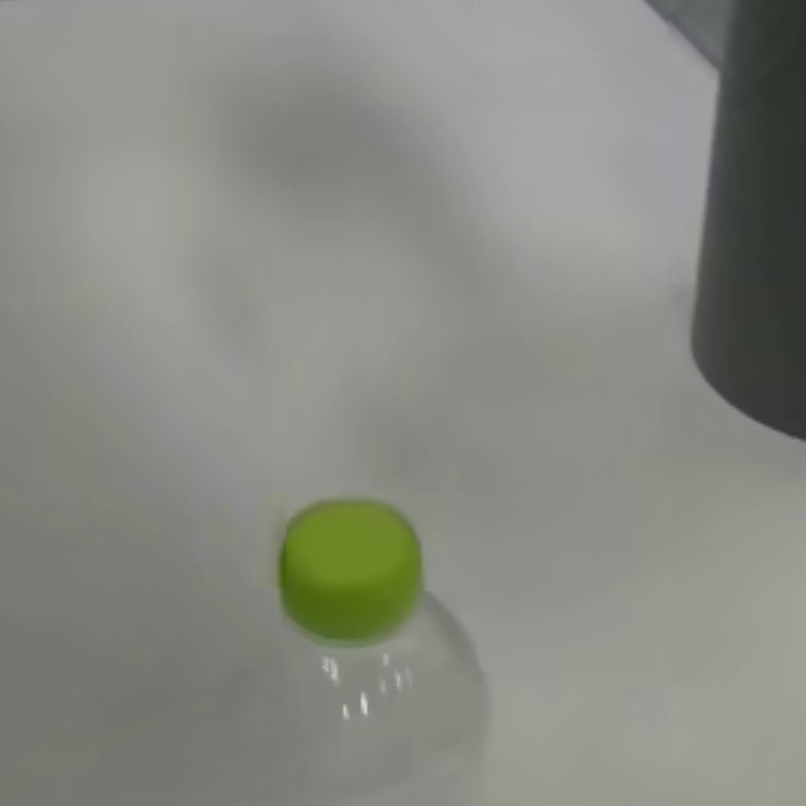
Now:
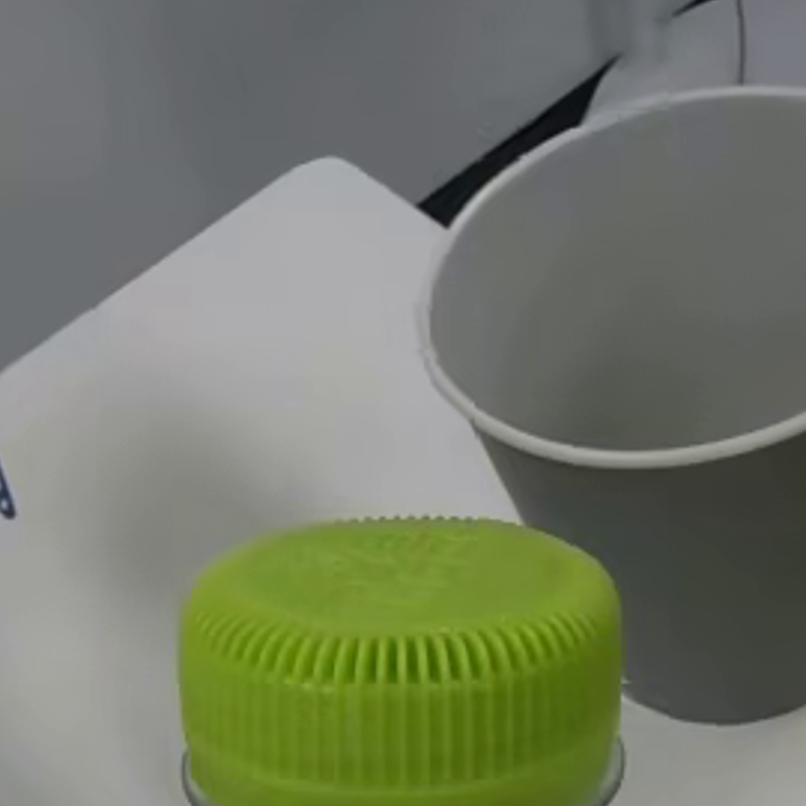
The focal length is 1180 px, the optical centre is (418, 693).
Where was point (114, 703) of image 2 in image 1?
[195, 243]
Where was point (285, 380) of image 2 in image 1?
[466, 75]
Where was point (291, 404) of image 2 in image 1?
[465, 93]
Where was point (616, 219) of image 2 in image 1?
out of view
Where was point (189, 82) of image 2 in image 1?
out of view
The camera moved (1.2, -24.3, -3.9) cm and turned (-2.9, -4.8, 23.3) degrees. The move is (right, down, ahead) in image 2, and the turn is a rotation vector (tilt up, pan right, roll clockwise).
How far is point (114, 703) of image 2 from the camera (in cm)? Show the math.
Match in image 1: (195, 243)
Lens distortion: small
Without the rotation = (195, 243) rotated by (2.9, 4.8, -23.3) degrees = (119, 290)
Shift in y = 290 − 703 = -413 px
Pixels from centre = 290 − 693 = -403 px
Depth = (focal length × move down − pixels from centre × move ahead) ÷ shift = (1180 × (-24.3) − (-403) × (-3.9)) ÷ (-413) = (-28674 − 1571.7) ÷ (-413) = -30245.7 ÷ (-413) = 73.2 cm
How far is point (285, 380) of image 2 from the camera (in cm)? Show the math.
Match in image 1: (466, 75)
Lens distortion: too large to triangulate
Depth by eye ≈ 84.0 cm
